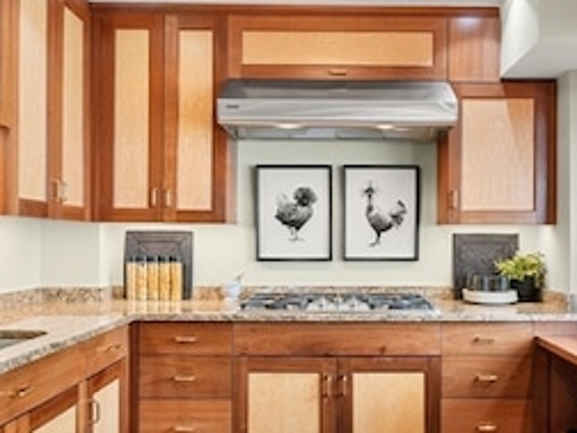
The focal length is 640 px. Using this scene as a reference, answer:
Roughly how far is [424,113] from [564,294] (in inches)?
43.0

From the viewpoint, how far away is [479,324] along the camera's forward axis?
276cm

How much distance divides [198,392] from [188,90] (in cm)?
143

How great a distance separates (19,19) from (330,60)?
1.34 metres

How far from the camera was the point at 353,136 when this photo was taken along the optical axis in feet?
11.0

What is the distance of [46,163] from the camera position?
2811mm

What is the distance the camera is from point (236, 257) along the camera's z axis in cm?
350

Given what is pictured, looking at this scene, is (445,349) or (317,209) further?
(317,209)

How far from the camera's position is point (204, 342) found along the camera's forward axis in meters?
2.84

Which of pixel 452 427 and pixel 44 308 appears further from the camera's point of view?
pixel 44 308

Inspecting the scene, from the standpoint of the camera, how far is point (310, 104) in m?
2.91

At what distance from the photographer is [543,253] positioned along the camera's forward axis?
10.7ft

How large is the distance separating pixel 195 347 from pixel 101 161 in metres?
1.05

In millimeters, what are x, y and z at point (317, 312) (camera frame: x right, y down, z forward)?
(135, 425, 2814)

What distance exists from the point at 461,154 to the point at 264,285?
1.24 m

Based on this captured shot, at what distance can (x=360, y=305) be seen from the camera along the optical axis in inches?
120

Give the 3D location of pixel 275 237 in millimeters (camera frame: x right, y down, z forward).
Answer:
(-54, 115, 3475)

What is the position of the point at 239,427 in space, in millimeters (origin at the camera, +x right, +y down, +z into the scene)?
(-204, 920, 2804)

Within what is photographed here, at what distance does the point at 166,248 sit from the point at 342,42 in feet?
4.62

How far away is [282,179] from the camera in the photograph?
11.4 feet

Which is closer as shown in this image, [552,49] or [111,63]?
[552,49]
